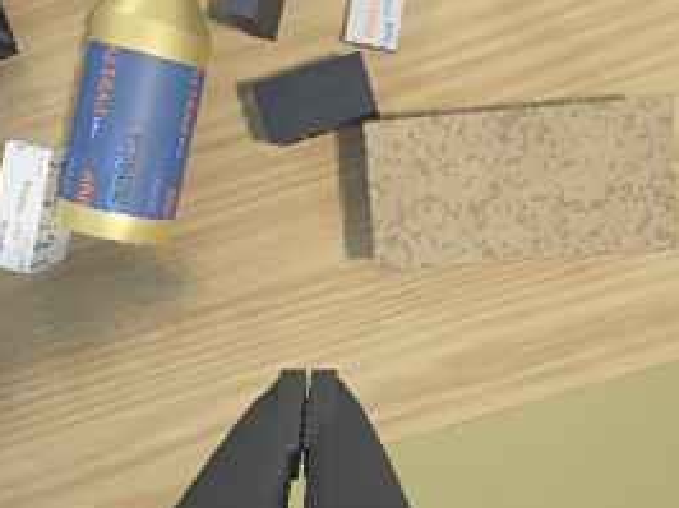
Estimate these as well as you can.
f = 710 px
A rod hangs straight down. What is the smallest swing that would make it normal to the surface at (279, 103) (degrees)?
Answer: 0
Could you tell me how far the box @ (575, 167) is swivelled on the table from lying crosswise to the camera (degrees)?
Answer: 5
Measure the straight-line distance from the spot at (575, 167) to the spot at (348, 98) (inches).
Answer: 5
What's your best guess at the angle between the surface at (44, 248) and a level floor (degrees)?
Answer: 89
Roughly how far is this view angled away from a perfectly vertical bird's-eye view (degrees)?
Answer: 8
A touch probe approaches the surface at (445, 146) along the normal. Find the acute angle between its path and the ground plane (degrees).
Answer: 90
